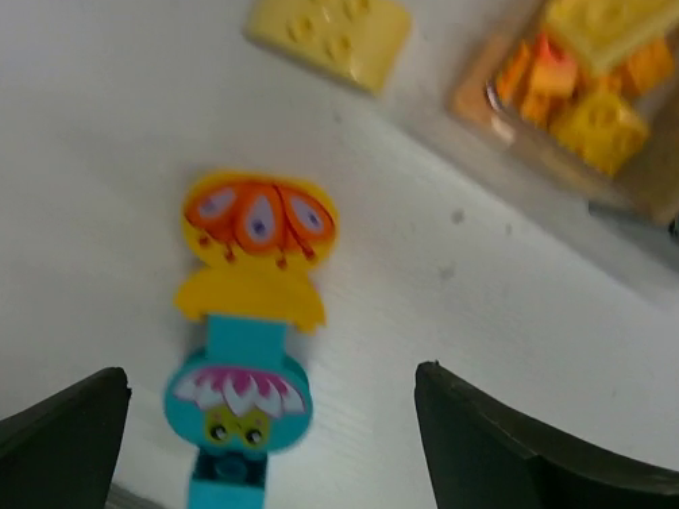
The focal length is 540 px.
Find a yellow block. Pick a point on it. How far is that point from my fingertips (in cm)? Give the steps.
Where the fingertips would meet: at (270, 376), depth ≈ 14.9 cm
Yellow block: at (222, 290), depth ≈ 21.8 cm
Ahead = object depth − fingertip depth = 21.8 − 14.9 = 6.9 cm
Right of the fingertips ≈ -2.2 cm
Down from the fingertips ≈ -2.6 cm
Total distance = √(ahead² + right² + down²) = √(6.9² + (-2.2)² + (-2.6)²) = 7.7 cm
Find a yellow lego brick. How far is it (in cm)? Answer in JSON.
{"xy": [344, 27], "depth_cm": 20.4}
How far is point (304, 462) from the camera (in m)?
0.280
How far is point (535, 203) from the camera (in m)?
0.241
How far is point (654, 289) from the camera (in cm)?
25.3
